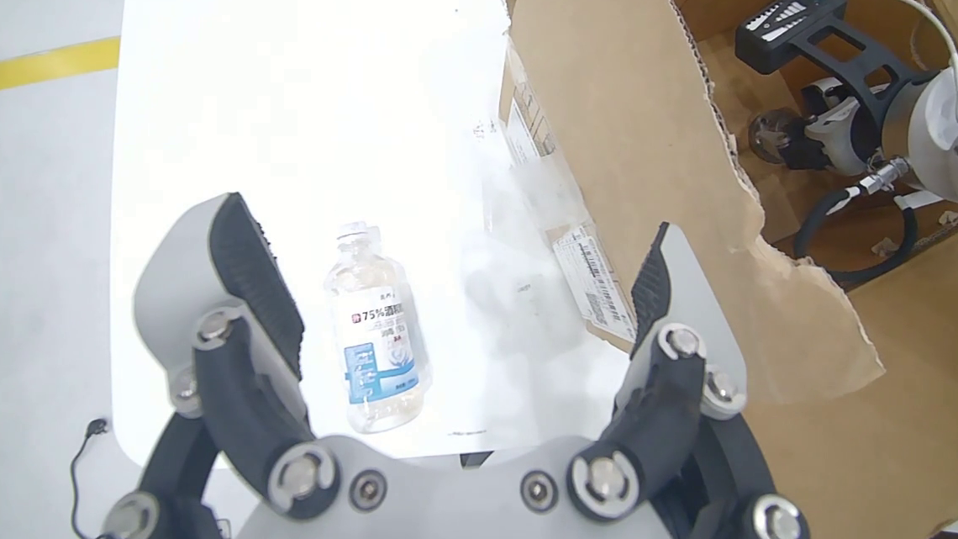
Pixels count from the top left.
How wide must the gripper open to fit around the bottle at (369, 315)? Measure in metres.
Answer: 0.062 metres.
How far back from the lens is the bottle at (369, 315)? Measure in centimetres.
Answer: 33.8 centimetres.
